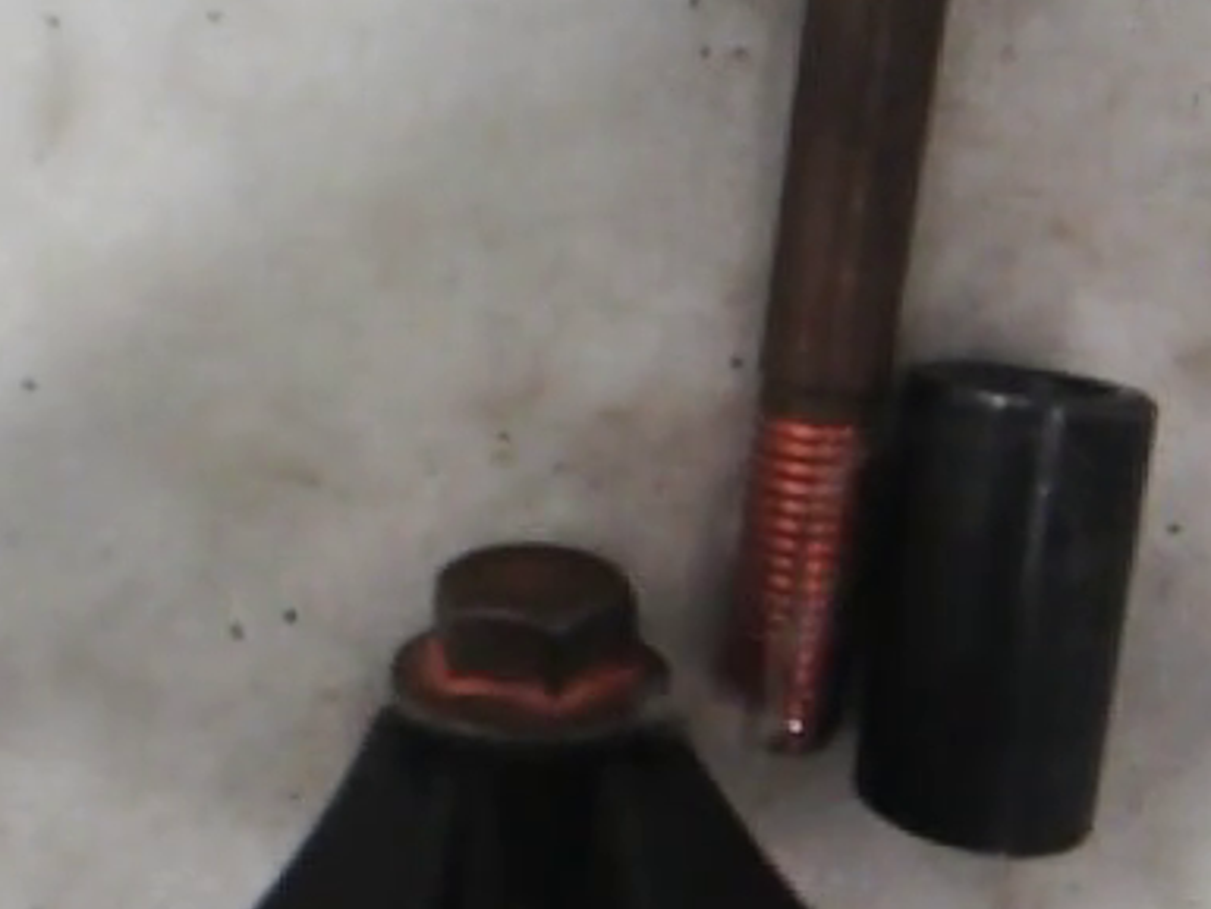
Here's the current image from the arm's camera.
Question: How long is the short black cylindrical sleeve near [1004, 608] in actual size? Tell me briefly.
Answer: That's around 3.6 centimetres.

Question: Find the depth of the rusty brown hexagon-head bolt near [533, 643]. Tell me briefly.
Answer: Roughly 11.0 centimetres.

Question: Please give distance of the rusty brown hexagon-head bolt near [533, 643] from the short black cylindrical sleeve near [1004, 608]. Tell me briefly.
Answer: Best guess: 3.4 centimetres.

